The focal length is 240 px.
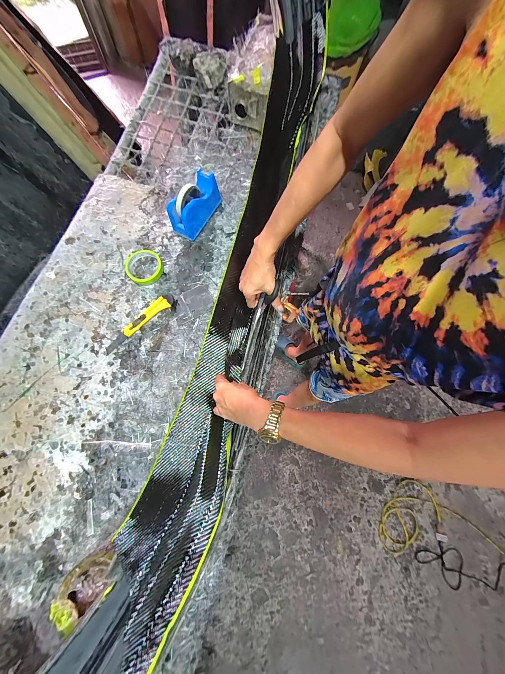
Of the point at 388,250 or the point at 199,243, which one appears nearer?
the point at 388,250

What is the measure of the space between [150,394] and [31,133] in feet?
4.475

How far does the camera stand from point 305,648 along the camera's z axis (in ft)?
3.340

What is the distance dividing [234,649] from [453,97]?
1.696m

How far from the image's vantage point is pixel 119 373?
57.7cm

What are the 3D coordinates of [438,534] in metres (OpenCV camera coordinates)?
(0.926, 0.981, 1.188)

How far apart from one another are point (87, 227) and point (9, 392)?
1.500ft

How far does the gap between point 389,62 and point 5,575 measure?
1.004 meters

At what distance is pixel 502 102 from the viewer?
6.58 inches

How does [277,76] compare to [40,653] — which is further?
[277,76]

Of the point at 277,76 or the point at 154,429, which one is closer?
the point at 154,429

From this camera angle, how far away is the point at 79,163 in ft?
3.957

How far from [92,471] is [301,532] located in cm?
107.1

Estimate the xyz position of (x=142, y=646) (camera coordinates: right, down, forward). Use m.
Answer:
(-0.151, 0.423, 0.327)

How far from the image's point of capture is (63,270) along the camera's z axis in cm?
62.7

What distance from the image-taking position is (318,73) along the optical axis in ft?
2.102

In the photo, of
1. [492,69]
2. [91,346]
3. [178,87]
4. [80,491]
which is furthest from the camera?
[178,87]

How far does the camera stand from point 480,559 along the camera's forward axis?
1.194m

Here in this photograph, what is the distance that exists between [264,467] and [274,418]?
1022mm

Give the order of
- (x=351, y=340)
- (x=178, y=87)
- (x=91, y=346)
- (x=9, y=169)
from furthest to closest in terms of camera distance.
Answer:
(x=9, y=169), (x=178, y=87), (x=91, y=346), (x=351, y=340)

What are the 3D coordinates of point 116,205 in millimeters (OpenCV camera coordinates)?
(-389, -376, 682)

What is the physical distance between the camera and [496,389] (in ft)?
0.735

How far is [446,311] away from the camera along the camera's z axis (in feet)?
0.821
